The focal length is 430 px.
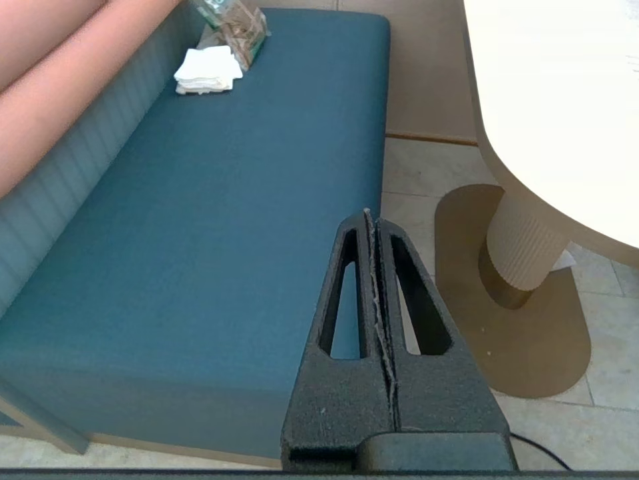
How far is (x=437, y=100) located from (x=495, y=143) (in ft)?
4.128

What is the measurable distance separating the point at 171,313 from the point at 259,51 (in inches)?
30.80

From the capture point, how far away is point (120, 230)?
0.708m

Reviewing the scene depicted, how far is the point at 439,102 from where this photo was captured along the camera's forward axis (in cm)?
156.1

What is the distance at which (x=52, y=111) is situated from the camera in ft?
1.985

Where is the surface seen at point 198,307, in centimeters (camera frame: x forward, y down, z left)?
(61.1, 9.4, 16.9)

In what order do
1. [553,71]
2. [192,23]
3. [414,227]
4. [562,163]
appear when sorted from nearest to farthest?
[562,163], [553,71], [192,23], [414,227]

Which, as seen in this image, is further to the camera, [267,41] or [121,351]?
[267,41]

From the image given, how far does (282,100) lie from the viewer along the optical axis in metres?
0.971

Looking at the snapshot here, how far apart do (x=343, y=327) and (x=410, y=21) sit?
113.8cm

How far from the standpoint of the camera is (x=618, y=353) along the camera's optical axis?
1.107 metres

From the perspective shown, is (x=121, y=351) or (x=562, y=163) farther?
(x=121, y=351)

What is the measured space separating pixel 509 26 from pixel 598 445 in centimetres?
92.5

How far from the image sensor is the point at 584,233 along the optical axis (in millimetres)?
337

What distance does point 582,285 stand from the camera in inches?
49.06

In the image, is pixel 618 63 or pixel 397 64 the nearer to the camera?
pixel 618 63

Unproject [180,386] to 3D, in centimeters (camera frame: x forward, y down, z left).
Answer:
(56.8, 19.1, 18.1)

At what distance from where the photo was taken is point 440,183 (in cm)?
151.6

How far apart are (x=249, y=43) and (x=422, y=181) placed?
0.755 metres

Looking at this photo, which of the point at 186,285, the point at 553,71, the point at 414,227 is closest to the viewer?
the point at 553,71

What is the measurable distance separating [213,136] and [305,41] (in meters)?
0.469

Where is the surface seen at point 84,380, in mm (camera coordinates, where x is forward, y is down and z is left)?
(595, 192, 320)

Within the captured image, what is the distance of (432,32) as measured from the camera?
1.389 metres
